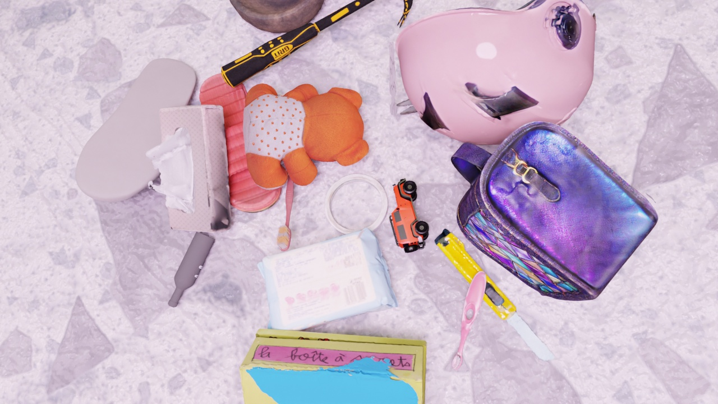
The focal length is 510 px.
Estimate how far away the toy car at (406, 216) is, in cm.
71.6
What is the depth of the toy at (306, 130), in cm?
74.0
